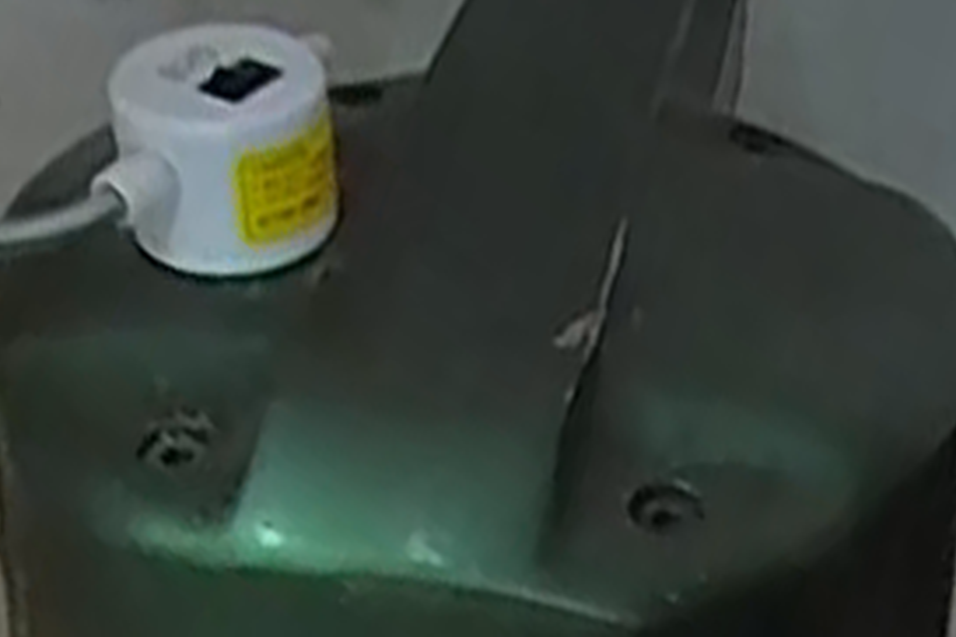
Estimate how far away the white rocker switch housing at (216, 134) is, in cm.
37.7
